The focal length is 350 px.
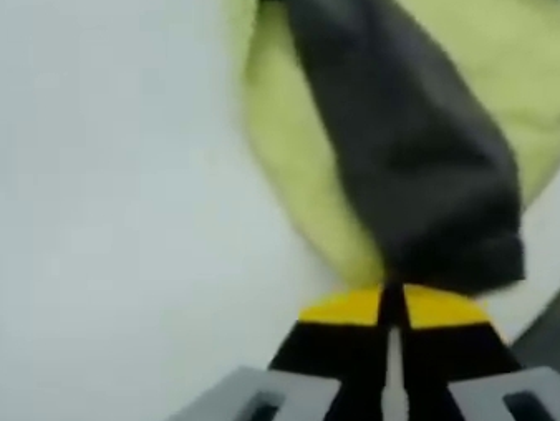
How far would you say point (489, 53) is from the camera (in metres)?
0.178

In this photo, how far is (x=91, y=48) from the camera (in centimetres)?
20.7

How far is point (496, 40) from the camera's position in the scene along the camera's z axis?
181mm

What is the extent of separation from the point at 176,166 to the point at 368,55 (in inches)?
4.57

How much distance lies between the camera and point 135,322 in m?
0.148

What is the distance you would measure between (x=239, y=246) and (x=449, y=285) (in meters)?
0.093

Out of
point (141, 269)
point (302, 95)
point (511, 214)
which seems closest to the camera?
point (511, 214)

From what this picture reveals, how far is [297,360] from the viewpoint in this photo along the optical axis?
3.07 inches

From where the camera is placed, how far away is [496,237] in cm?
13.6

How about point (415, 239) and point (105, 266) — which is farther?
point (105, 266)

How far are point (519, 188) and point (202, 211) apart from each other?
148mm

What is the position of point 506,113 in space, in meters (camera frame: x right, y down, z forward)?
(0.124, -0.051, 0.161)

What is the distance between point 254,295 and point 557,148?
18.0 centimetres

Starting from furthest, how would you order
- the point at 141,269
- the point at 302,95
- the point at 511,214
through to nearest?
the point at 302,95 > the point at 141,269 > the point at 511,214

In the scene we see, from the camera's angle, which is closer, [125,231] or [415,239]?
[415,239]

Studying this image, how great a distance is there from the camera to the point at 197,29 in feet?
0.674

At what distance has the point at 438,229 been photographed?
0.439ft

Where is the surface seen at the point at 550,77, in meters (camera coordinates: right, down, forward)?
(0.166, -0.079, 0.159)

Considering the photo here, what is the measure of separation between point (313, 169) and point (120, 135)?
0.111m

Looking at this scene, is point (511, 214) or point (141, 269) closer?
point (511, 214)

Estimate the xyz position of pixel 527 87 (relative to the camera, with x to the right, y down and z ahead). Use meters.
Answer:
(0.146, -0.071, 0.163)

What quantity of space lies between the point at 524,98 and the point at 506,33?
6.1cm

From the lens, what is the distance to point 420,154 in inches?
5.71
